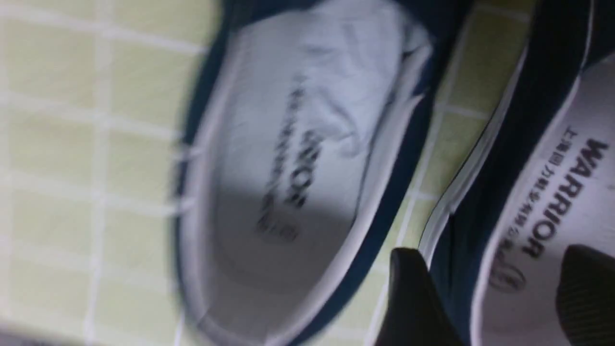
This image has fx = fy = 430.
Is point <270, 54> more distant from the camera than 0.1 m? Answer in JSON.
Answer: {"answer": true}
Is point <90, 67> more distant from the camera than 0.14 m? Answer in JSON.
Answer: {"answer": true}
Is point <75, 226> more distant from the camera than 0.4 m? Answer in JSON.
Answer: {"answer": false}
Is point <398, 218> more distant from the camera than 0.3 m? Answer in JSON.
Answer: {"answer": false}
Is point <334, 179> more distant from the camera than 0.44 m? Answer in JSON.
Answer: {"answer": false}
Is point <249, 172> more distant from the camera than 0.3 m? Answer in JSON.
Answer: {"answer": false}
